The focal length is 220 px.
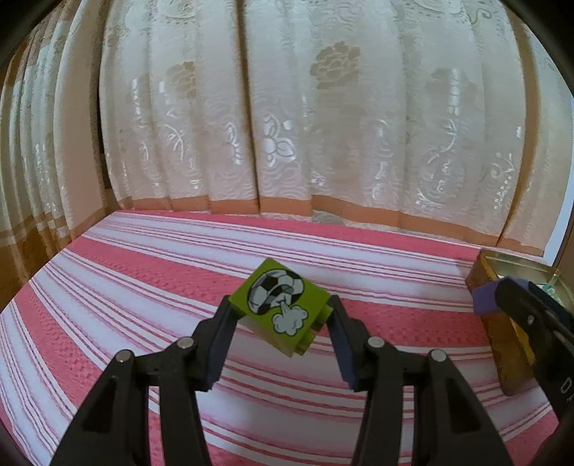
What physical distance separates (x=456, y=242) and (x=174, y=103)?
0.581 metres

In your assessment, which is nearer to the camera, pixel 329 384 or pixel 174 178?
pixel 329 384

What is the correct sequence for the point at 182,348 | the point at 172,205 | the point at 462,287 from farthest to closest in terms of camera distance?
1. the point at 172,205
2. the point at 462,287
3. the point at 182,348

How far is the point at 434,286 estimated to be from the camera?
0.755 ft

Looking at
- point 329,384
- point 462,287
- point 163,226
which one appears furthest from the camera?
point 163,226

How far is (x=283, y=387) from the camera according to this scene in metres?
0.141

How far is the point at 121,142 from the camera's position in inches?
13.18

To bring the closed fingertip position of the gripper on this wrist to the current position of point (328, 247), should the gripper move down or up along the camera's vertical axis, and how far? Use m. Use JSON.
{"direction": "up", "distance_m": 0.032}

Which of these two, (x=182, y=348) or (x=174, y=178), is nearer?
(x=182, y=348)

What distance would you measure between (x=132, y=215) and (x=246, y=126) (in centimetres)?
32.9

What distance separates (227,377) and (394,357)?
132 mm

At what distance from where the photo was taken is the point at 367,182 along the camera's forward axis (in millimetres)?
318

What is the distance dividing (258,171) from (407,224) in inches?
10.85

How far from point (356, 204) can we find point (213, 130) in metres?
0.264

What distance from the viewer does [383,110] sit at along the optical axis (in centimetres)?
24.1

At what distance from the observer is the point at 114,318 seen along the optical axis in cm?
18.1

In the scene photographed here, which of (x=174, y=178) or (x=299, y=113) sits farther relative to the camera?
(x=174, y=178)

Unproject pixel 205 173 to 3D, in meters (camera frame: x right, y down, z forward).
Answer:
(-0.134, -0.129, 0.361)

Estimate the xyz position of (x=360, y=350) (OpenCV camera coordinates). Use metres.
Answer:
(0.031, 0.041, 0.074)

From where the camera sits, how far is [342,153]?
0.314 m

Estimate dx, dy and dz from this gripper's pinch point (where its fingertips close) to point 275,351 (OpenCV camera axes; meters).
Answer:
(-0.004, 0.055, 0.040)

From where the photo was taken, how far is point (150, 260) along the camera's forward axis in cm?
27.6

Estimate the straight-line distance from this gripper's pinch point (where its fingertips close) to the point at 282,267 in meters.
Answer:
0.032

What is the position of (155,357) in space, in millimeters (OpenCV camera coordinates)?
(-51, 45, 70)

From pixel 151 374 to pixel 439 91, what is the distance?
0.431 meters

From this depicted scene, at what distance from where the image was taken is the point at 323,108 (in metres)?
0.291

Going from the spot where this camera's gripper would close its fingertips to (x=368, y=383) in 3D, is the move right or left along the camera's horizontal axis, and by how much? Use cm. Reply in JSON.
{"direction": "right", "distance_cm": 3.2}
